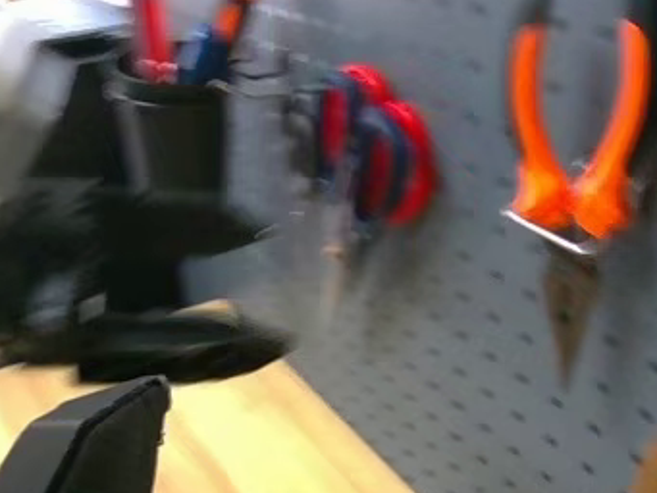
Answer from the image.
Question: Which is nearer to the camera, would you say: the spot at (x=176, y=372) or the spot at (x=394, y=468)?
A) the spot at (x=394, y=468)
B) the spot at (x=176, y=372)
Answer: B

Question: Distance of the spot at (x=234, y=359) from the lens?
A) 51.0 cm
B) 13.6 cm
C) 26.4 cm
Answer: C

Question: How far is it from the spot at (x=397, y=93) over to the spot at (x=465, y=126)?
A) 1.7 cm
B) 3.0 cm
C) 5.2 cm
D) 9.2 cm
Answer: C

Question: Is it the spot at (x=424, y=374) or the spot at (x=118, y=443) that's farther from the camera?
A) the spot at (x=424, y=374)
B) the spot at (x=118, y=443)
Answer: A

